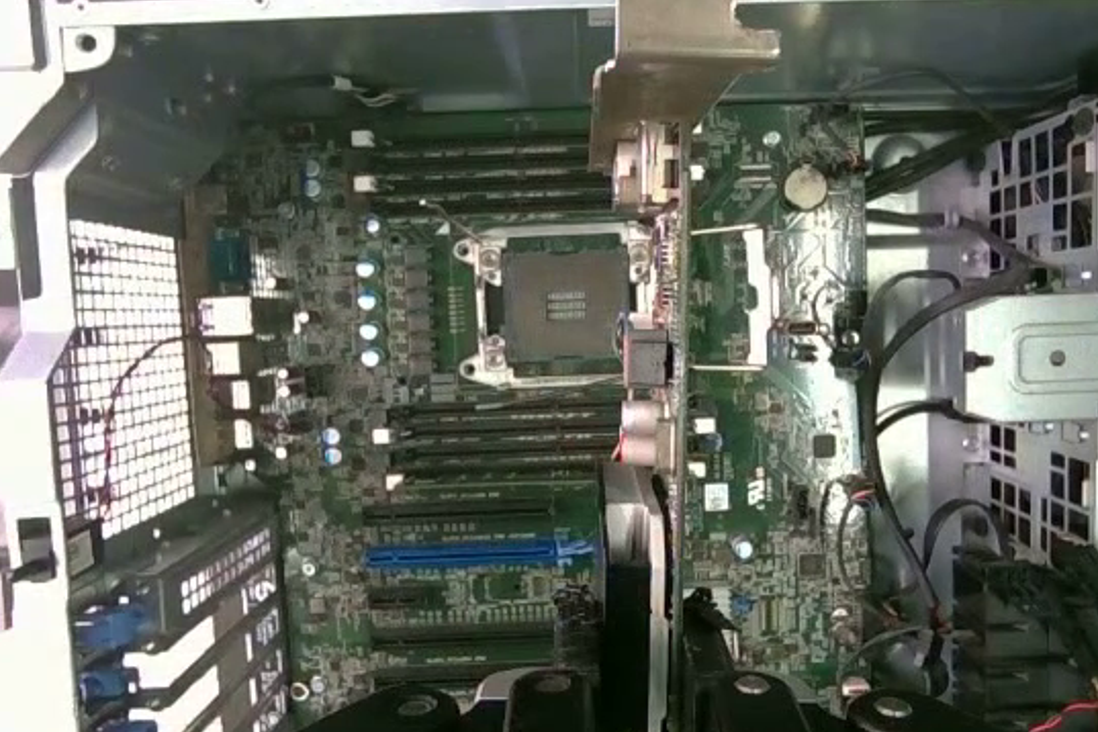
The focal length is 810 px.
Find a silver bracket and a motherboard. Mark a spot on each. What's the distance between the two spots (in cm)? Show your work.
Silver bracket: at (1060, 356), depth ≈ 30.5 cm
Motherboard: at (465, 291), depth ≈ 37.9 cm
Offset in the image plane ≈ 24.1 cm
Depth offset = 37.9 − 30.5 = 7.4 cm
Distance = √(offset in the image plane² + depth offset²) = √(24.1² + 7.4²) = 25.2 cm
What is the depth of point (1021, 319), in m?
0.304
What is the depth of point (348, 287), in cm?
37.8
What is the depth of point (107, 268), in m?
0.287
